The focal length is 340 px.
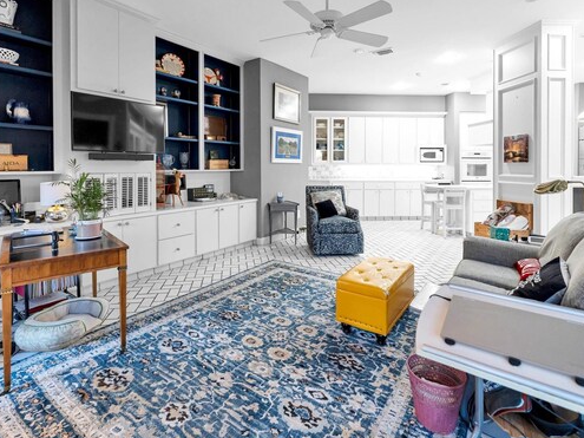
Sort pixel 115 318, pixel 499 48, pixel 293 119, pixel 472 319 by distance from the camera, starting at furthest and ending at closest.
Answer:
pixel 293 119
pixel 499 48
pixel 115 318
pixel 472 319

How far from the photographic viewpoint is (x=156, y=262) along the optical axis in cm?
393

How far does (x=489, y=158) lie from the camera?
7.54 meters

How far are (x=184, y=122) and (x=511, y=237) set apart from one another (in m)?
4.36

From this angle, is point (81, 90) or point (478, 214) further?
point (478, 214)

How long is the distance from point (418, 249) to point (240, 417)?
429 cm

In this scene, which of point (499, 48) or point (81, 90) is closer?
point (81, 90)

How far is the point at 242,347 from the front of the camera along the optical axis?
2.36 metres

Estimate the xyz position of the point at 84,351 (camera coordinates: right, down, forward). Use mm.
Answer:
(-1396, 883, 2283)

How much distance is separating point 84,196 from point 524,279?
3082mm

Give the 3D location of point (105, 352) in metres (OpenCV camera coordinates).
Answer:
(-1.24, 0.89, 2.27)

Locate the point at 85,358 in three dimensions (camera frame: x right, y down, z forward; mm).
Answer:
(-1337, 896, 2200)

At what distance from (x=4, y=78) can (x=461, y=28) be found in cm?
506

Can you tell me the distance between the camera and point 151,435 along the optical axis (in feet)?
5.25

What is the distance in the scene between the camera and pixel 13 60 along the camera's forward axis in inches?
116

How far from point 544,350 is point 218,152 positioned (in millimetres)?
4994

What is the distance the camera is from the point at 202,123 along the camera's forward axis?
473cm

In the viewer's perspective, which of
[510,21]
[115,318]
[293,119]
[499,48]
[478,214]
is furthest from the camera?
[478,214]

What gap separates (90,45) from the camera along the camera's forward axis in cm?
323

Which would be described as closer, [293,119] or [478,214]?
[293,119]

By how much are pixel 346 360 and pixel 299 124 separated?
15.2 ft

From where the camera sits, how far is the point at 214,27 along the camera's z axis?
407 centimetres

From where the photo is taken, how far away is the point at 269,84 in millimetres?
5353
